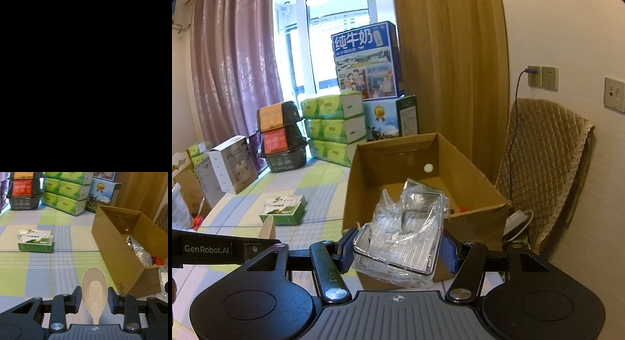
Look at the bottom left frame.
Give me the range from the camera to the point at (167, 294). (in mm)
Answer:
166 mm
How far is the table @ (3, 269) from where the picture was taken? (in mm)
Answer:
325 mm
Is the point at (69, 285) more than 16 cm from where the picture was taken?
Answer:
yes
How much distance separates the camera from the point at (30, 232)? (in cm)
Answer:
43.6 cm
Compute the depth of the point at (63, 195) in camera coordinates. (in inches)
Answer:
23.8 in
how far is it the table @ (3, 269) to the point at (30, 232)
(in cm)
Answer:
17.3 cm
